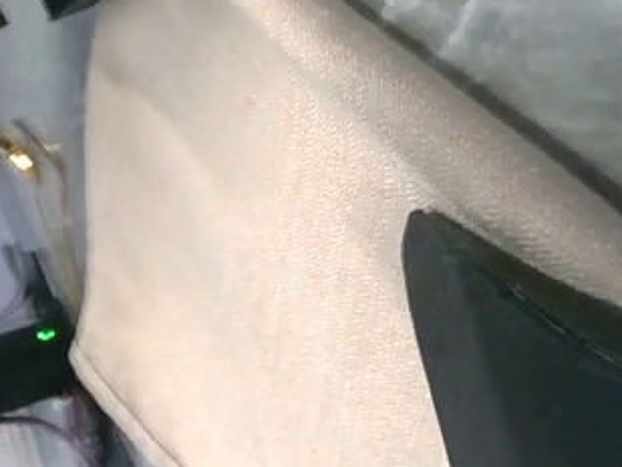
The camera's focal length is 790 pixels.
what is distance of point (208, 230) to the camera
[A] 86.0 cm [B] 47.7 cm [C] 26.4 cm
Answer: C
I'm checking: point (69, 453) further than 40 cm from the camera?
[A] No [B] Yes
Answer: B
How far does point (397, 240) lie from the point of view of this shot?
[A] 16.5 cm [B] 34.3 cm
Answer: A
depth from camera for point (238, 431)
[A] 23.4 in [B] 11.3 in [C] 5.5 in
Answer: B
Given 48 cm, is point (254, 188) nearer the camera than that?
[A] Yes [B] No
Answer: A
